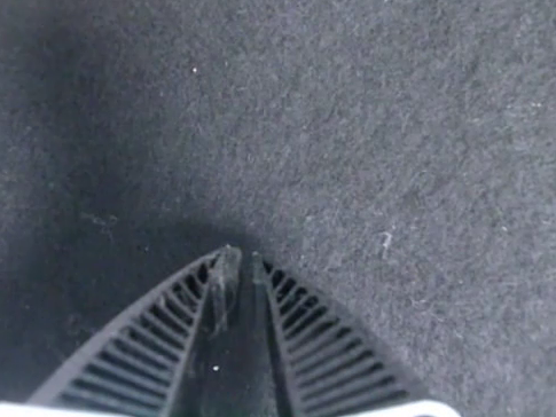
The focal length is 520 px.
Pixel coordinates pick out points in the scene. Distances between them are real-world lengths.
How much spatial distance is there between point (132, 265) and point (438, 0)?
4.35 inches

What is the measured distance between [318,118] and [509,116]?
0.050 m

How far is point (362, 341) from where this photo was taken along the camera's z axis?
99 millimetres

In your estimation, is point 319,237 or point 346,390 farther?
point 319,237

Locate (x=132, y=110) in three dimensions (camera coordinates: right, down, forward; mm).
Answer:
(-44, -29, 153)

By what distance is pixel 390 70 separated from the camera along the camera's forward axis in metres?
0.143

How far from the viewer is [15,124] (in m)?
0.157

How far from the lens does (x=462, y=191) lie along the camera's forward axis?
139 millimetres

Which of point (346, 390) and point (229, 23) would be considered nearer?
point (346, 390)

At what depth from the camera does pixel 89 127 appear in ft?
0.507

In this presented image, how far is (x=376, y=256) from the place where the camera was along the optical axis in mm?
138

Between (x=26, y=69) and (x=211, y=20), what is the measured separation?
0.061 metres

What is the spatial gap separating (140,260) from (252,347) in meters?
0.038

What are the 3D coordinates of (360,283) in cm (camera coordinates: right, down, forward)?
(2.1, 1.9, 13.4)

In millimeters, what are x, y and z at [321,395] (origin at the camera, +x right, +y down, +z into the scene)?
(7, 31, 89)

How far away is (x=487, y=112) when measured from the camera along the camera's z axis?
0.457ft

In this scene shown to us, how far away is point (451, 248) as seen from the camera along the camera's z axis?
13.9 cm

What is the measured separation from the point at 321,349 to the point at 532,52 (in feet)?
0.322

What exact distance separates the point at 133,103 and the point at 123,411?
3.78 inches

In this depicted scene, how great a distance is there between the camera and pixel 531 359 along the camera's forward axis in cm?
13.4
